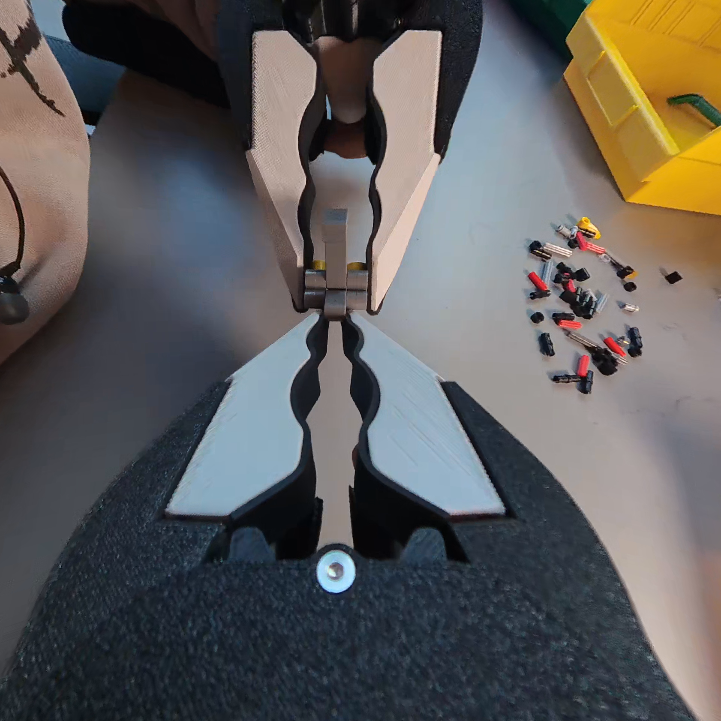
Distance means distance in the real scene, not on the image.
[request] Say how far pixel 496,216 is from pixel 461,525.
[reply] About 27.0 centimetres.
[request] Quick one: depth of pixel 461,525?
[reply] About 6.4 centimetres.
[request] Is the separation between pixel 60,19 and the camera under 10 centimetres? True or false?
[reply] False.
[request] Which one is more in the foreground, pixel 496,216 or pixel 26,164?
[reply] Pixel 26,164.
